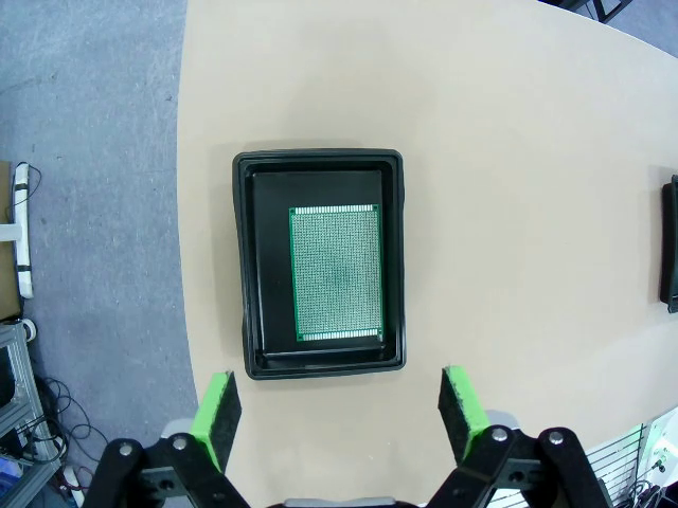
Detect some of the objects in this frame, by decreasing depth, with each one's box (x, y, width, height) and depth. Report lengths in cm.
- green perforated circuit board: [289, 204, 94, 137], 33.6 cm
- black plastic object: [233, 149, 173, 231], 32.3 cm

